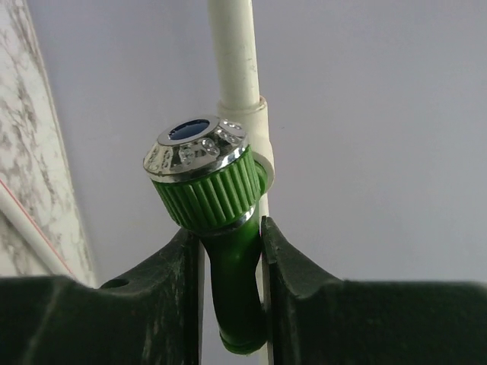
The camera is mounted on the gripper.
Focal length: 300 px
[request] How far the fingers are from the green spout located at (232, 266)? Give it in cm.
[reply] 3.6 cm
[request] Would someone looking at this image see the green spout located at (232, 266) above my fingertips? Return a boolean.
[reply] False
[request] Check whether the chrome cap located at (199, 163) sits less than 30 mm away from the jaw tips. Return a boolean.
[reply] False
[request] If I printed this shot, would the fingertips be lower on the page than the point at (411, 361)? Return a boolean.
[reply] False
